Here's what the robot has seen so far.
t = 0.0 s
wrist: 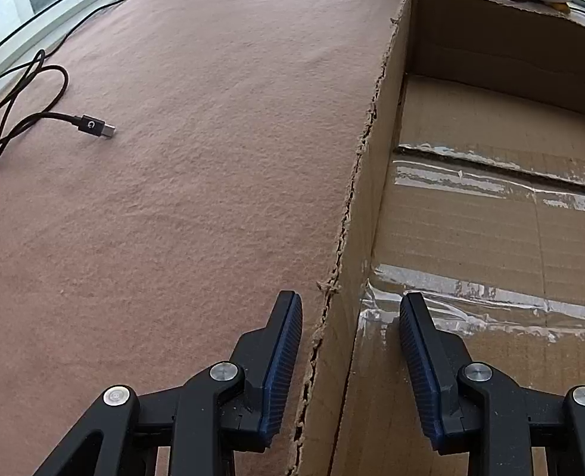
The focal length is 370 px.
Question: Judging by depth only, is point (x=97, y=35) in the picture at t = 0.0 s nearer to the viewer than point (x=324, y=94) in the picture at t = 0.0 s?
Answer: No

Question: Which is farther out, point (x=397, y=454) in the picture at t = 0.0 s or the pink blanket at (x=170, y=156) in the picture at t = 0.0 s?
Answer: pink blanket at (x=170, y=156) in the picture at t = 0.0 s

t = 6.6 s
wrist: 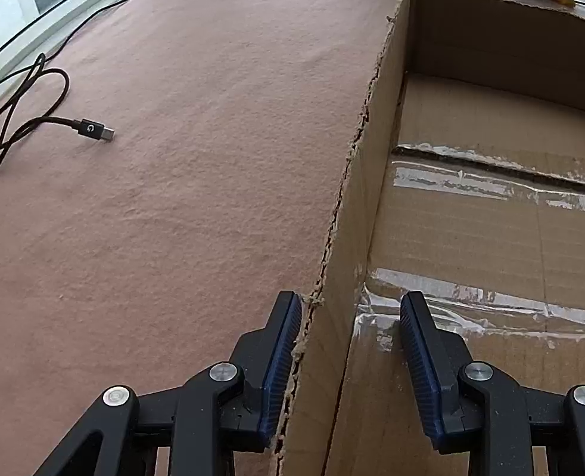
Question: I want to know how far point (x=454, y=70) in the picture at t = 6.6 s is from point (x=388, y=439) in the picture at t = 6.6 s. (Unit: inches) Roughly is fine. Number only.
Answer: 8

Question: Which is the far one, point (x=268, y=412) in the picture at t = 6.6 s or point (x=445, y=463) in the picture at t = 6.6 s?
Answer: point (x=445, y=463) in the picture at t = 6.6 s

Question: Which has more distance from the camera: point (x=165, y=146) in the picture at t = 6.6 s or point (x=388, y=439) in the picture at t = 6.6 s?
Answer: point (x=165, y=146) in the picture at t = 6.6 s

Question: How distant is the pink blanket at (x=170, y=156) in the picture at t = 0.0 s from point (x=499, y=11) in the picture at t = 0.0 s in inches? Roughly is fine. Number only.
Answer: 8

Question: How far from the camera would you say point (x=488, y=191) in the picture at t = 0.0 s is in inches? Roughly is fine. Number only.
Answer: 6

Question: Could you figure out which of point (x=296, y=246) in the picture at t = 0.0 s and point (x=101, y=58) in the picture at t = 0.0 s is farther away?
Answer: point (x=101, y=58) in the picture at t = 0.0 s

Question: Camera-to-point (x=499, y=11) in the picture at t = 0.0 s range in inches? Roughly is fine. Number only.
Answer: 6

